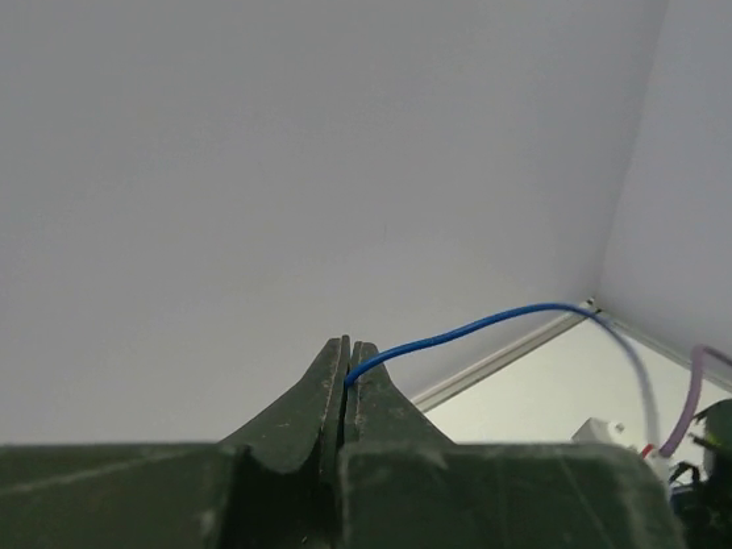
**Question:** Is the spot at (408, 506) more than 0.043 metres from where the picture was taken?
(A) Yes (B) No
**Answer:** (B)

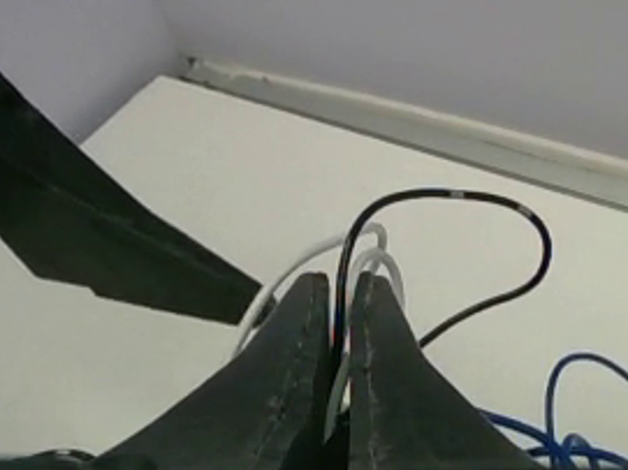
**Question:** Is the spot at (105, 443) more than 1.2 metres from where the picture was taken?
(A) No (B) Yes
**Answer:** (A)

